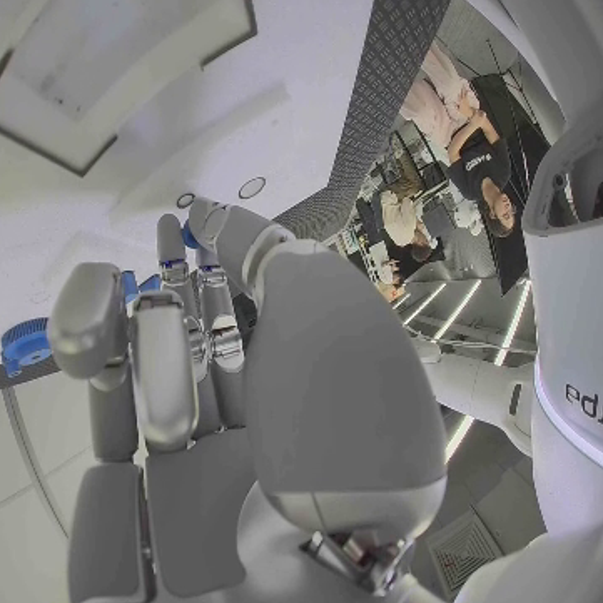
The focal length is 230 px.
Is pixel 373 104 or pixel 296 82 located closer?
pixel 296 82

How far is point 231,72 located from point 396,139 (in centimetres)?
232.8

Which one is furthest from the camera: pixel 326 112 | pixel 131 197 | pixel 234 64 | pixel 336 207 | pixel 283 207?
pixel 336 207

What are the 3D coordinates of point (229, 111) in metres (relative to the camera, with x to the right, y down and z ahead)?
(-0.031, -0.072, 0.086)

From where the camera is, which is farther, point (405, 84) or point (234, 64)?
point (405, 84)

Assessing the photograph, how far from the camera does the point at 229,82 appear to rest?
0.240 ft

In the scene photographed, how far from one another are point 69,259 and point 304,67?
0.524 feet

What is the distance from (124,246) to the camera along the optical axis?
117 mm

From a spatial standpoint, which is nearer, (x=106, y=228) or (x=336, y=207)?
(x=106, y=228)

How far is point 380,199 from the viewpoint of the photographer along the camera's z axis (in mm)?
2041

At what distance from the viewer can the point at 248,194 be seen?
164 mm

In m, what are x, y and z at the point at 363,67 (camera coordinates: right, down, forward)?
(0.044, -0.116, 0.110)

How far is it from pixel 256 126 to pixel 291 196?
115mm

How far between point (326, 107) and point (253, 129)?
55 millimetres

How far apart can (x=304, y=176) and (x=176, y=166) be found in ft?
0.42

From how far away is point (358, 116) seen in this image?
15.8cm

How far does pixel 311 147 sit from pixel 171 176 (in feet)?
0.35

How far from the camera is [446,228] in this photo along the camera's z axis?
207.6cm

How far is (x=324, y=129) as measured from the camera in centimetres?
14.8

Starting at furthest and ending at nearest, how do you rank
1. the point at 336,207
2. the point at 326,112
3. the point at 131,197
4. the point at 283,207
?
the point at 336,207
the point at 283,207
the point at 326,112
the point at 131,197

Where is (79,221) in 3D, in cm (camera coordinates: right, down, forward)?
(-11.1, -3.3, 7.4)

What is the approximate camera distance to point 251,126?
0.10 metres

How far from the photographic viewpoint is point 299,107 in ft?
0.37
